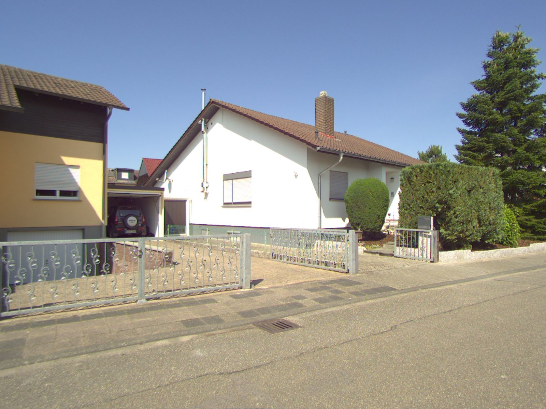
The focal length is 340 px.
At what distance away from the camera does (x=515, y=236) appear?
1496 centimetres

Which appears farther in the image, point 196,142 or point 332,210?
point 196,142

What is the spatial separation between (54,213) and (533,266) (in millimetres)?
15606

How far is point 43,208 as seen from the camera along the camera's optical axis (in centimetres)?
1199

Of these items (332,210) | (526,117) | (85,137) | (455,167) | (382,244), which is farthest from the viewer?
(526,117)

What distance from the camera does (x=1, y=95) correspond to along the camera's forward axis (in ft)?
26.4

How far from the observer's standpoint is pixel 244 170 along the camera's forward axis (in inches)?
658

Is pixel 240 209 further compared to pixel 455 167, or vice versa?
pixel 240 209

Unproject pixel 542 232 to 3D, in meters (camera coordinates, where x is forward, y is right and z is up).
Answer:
(16.66, 12.82, -1.28)

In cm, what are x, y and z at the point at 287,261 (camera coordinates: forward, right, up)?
(890, 36, -146)

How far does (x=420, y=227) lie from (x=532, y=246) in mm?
6387

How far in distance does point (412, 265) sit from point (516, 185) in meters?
12.5

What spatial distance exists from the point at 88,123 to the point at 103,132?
65cm

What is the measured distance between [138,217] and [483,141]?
58.4 feet

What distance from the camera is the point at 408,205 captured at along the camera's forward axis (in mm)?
11339

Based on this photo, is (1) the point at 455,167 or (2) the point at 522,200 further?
(2) the point at 522,200

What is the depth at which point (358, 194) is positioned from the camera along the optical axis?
1339 cm

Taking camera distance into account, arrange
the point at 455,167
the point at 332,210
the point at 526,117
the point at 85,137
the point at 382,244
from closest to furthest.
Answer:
the point at 455,167
the point at 382,244
the point at 85,137
the point at 332,210
the point at 526,117

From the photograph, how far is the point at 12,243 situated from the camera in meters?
11.6

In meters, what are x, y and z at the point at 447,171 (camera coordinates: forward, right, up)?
(10.61, 5.34, 0.98)

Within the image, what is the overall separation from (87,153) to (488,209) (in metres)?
15.0

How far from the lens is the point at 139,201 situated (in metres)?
17.9

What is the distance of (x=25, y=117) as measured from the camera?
38.1 feet
